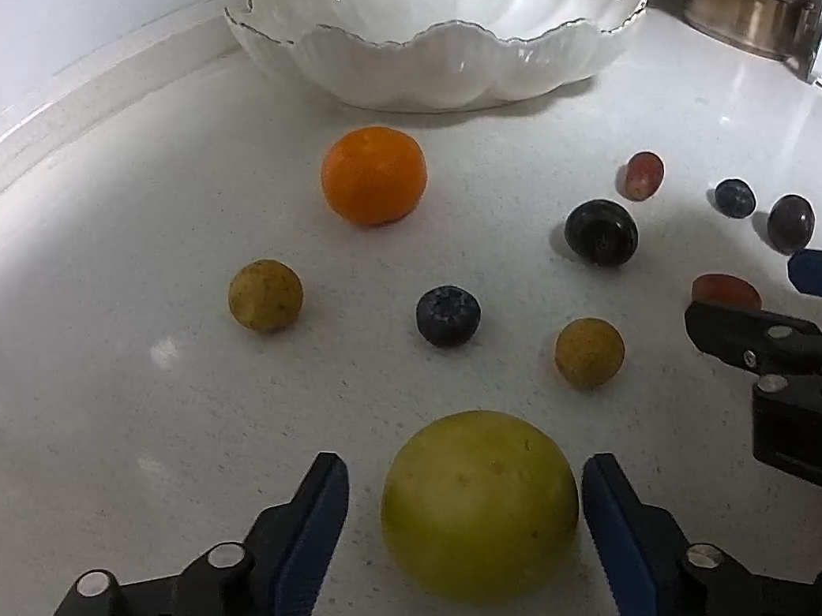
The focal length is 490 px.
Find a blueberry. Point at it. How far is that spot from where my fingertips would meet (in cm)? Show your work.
Where the fingertips would meet: pixel (463, 463), depth ≈ 13.1 cm
Blueberry: pixel (450, 312), depth ≈ 15.9 cm
Forward = object depth - fingertip depth = 15.9 - 13.1 = 2.8 cm
Right of the fingertips ≈ -0.4 cm
Down from the fingertips ≈ -4.3 cm
Straight-line distance = √(forward² + right² + down²) = √(2.8² + (-0.4)² + (-4.3)²) = 5.1 cm
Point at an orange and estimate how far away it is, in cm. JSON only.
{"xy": [375, 170], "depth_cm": 18.1}
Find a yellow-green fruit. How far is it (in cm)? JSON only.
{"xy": [480, 501], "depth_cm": 9.4}
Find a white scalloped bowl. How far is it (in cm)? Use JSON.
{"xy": [432, 31], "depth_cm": 18.1}
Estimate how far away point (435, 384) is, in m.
0.157
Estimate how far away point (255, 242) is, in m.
0.199
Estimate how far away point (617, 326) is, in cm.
17.3
